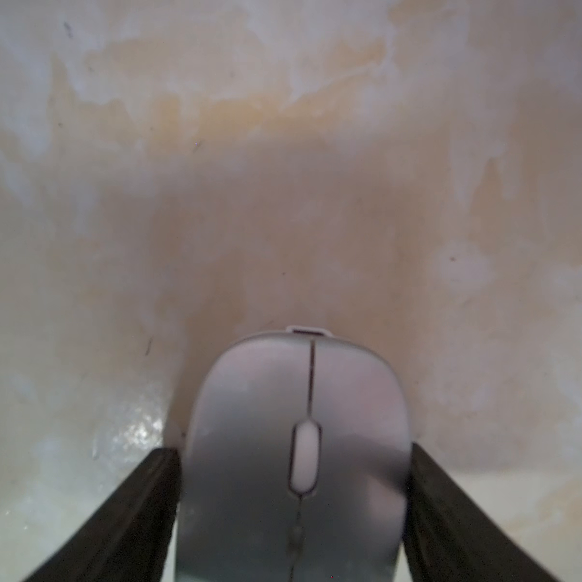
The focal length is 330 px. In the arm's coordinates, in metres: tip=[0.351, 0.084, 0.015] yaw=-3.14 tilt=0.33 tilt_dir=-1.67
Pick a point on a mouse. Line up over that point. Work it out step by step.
Mouse: pixel (296, 444)
Going straight down, the gripper lands at: (280, 473)
Error right in the picture ≈ 0.003 m
Error up in the picture ≈ 0.018 m
Picture right, in the arm's axes = (cos(yaw), sin(yaw)) = (cos(-3.14), sin(-3.14)) = (-1.000, -0.002)
Picture up, in the arm's axes = (-sin(yaw), cos(yaw)) = (0.002, -1.000)
Move = error right × picture right + error up × picture up = 0.003 × (-1.000, -0.002) + 0.018 × (0.002, -1.000) = (-0.003, -0.018) m
Target = tip + move = (0.351, 0.084) + (-0.003, -0.018) = (0.348, 0.066) m
Length of the move = √((-0.003)² + (-0.018)²) = 0.018 m
Already lined up (within 0.02 m)? 0.018 < 0.02, so yes
